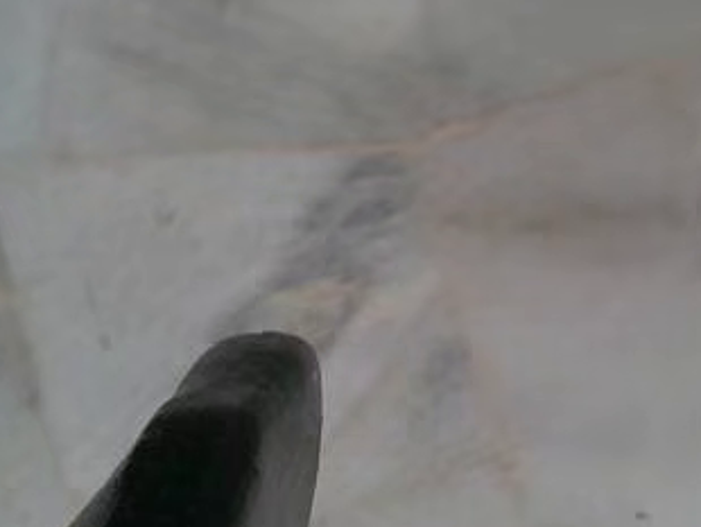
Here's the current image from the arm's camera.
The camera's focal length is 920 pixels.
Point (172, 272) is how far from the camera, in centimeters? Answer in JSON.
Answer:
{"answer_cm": 72.4}
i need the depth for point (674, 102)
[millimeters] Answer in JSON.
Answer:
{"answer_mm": 745}
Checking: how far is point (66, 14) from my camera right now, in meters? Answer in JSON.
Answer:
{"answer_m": 0.794}
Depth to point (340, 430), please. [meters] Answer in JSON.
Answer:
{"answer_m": 0.688}
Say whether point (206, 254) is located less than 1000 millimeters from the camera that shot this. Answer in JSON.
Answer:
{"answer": true}
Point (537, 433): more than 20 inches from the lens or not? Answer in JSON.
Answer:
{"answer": true}
